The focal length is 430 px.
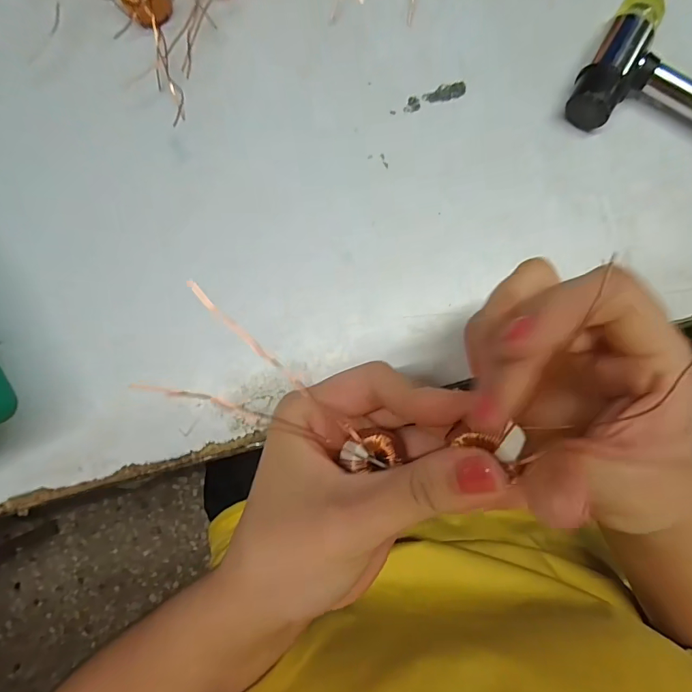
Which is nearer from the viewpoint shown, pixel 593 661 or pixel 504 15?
pixel 593 661

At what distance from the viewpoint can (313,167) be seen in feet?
0.769

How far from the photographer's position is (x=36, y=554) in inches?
37.05

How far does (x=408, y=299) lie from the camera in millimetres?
225

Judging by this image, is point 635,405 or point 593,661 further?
point 593,661

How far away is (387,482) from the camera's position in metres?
0.139

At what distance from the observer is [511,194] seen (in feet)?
0.728

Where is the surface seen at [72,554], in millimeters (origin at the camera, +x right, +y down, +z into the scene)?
(-590, 455, 949)

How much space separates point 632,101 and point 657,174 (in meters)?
0.041

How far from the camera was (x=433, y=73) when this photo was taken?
9.06 inches

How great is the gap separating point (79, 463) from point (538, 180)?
279mm

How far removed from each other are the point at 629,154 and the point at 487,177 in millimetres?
75

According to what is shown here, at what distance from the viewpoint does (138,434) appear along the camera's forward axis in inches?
8.92

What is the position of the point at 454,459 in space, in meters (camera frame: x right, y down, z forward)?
(0.034, 0.036, 0.130)

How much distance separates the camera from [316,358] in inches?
8.85

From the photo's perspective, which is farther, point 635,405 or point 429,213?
point 429,213

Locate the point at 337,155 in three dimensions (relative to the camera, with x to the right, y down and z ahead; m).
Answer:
(-0.003, -0.101, 0.232)

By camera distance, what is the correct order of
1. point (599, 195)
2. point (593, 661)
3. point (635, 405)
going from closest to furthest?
point (635, 405)
point (593, 661)
point (599, 195)

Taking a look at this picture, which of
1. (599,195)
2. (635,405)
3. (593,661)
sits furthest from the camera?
(599,195)

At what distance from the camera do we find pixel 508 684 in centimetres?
17.1

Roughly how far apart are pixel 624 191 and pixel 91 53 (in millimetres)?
283

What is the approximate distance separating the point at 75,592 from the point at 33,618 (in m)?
0.089

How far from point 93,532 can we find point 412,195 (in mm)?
1046
